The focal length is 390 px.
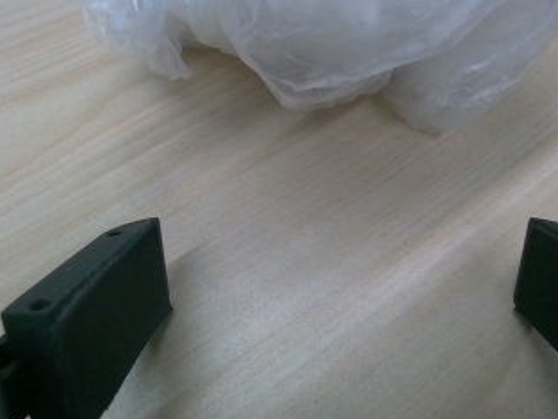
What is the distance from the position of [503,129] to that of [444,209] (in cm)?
4.0

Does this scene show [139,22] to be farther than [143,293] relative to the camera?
Yes

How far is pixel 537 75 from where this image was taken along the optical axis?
5.50 inches

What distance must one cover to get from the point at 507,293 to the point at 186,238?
9.3 cm

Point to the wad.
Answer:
(327, 41)

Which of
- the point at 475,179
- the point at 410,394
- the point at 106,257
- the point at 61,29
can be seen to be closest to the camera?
the point at 106,257

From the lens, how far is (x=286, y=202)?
0.396 ft

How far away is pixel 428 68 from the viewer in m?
0.121

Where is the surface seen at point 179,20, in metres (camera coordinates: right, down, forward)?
(-0.033, -0.062, 0.129)

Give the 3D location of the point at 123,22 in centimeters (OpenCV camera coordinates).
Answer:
(-5.1, -6.2, 13.0)

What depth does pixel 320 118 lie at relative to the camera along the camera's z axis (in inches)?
5.33

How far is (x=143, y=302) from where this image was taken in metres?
0.079

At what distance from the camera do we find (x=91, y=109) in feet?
0.462

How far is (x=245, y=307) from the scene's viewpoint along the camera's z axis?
0.106 metres

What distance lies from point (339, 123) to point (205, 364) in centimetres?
8.7

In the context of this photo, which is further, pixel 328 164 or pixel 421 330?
pixel 328 164

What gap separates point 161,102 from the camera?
0.459 ft

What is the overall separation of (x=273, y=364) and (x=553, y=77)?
141 millimetres
